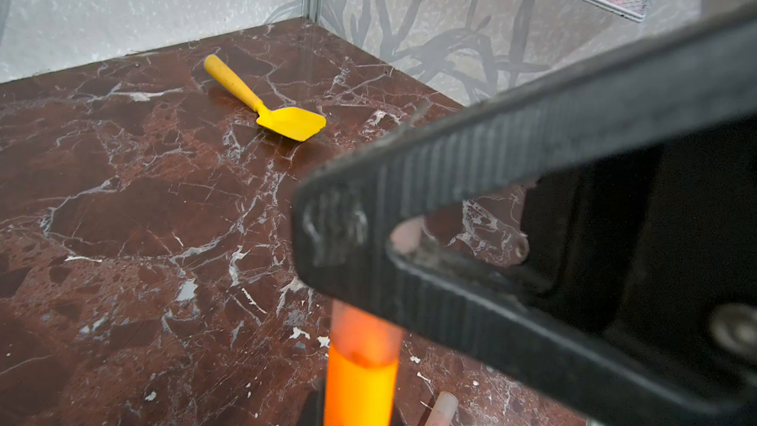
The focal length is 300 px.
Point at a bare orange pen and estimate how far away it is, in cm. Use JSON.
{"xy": [359, 413], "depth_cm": 6.4}
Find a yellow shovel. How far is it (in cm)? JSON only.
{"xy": [296, 123], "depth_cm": 41.3}
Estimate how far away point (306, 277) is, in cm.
4.7
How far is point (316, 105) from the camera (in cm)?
47.4
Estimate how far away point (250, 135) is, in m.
0.396
